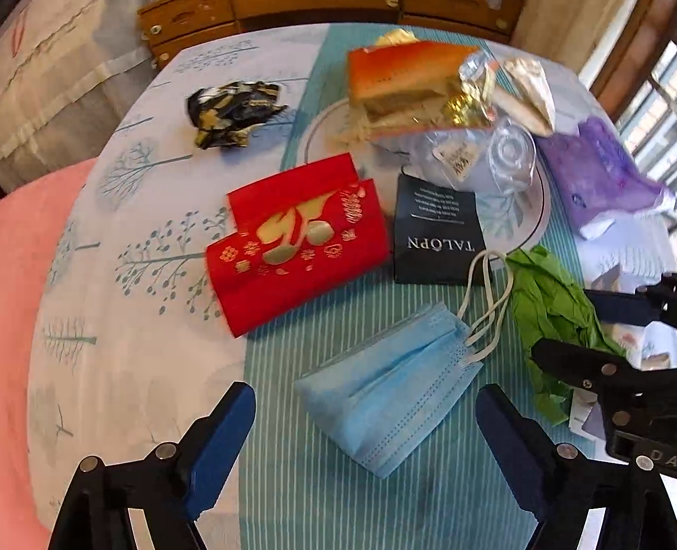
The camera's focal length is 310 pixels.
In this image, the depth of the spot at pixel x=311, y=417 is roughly 0.146 m.
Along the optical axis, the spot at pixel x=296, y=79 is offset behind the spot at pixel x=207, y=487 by 0.210 m.
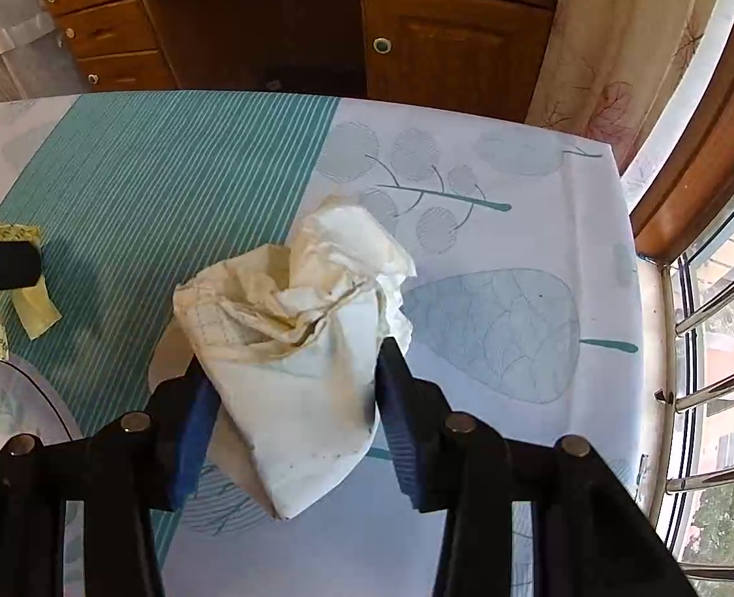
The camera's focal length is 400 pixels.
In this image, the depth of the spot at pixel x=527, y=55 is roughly 0.591 m.
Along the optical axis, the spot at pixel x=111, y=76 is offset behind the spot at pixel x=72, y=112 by 0.581 m.
